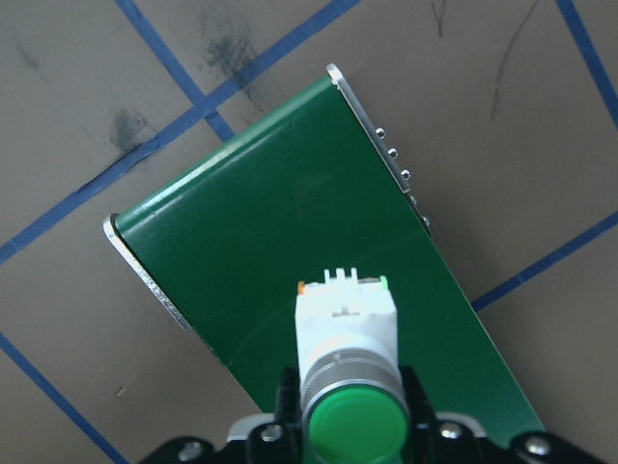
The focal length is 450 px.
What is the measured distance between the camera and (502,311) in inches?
14.09

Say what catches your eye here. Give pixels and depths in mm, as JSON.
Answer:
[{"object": "button", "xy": [348, 324], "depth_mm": 150}]

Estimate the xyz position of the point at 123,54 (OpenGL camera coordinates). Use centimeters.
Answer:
(-12.9, 11.7, -29.9)

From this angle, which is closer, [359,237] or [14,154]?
[359,237]

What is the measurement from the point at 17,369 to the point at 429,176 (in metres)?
0.356

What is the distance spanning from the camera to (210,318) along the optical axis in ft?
0.893

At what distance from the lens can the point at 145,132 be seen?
0.312 meters

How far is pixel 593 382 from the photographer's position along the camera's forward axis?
0.378m

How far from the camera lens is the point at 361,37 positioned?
302 millimetres

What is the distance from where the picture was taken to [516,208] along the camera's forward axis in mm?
336

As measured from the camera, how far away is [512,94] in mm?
315

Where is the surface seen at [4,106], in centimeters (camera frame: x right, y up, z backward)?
(-21.3, 8.4, -30.5)

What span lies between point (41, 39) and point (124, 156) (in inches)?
3.57

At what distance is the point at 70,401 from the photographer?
363 mm

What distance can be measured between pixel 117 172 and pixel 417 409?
0.891 feet

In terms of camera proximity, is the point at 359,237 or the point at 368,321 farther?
the point at 359,237

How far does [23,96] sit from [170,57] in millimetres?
105

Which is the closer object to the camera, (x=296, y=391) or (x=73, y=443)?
(x=296, y=391)
